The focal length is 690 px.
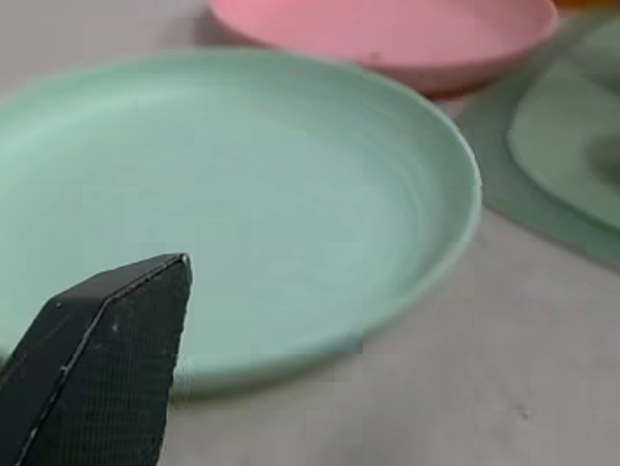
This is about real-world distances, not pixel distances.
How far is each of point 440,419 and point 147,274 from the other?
0.11 m

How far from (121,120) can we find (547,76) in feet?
0.66

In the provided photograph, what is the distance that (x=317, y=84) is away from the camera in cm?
29.5

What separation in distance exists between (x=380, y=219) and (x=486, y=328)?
5.5cm

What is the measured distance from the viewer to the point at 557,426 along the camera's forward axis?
0.571ft

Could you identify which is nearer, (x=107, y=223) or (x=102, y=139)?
(x=107, y=223)

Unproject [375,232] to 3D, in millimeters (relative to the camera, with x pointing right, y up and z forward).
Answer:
(22, 0, 231)

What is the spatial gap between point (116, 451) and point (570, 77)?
312 millimetres

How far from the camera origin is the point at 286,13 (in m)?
0.39

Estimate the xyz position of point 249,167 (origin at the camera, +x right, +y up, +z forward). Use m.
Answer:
(-0.022, 0.025, 0.264)

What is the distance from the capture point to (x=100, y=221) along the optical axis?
237mm

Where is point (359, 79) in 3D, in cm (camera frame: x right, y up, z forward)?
(2.1, 6.4, 28.6)

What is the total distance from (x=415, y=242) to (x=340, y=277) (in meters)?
0.03

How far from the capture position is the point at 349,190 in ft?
0.82

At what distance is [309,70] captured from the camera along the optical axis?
0.30 metres

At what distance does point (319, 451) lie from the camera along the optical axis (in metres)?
0.17

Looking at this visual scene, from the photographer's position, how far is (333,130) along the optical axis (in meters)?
0.28

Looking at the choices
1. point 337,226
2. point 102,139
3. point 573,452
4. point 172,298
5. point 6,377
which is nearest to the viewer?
point 6,377

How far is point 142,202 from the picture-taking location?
24.7cm

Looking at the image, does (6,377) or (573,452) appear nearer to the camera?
(6,377)

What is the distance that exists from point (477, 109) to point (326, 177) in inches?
3.61

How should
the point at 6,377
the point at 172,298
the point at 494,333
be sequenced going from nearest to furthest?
the point at 6,377
the point at 172,298
the point at 494,333
